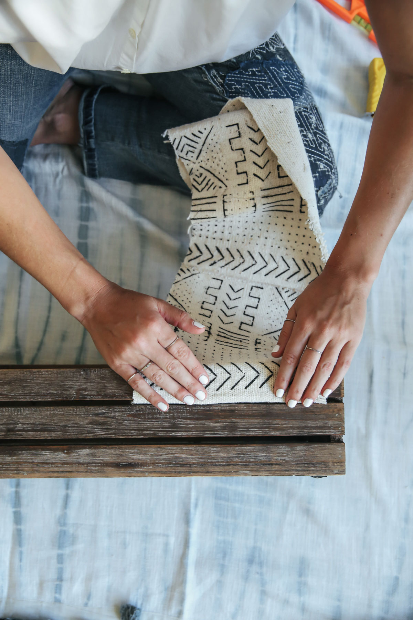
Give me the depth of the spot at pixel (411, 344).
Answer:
The spot at pixel (411, 344) sits about 64.4 centimeters away.
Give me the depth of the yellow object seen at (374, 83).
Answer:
The yellow object seen at (374, 83) sits about 69.1 centimeters away.
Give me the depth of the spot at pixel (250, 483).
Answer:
The spot at pixel (250, 483) sits about 60.8 centimeters away.
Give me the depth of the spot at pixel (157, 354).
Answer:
The spot at pixel (157, 354) sits about 48.0 centimeters away.
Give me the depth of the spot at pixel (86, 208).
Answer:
The spot at pixel (86, 208) sits about 65.6 centimeters away.
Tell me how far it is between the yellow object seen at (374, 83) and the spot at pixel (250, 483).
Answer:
About 53.2 centimeters.
